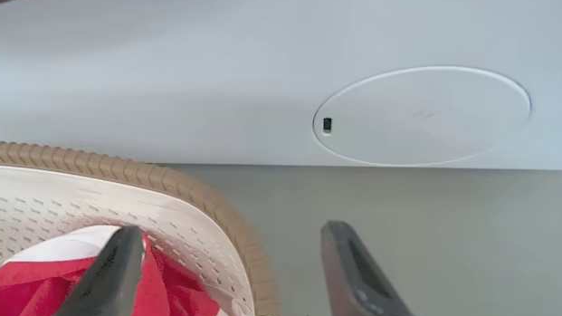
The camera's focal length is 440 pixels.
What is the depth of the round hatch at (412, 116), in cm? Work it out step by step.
Actual size ≈ 9.7 cm
Endpoints: (315, 116), (528, 116)
Size in pixels = 528 - 315 = 213 px
Depth = focal length × actual size / size in pixels = 440 × 9.7 / 213 = 20.0 cm
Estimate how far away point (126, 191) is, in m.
0.201
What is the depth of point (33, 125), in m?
0.278
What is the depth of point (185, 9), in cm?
16.0
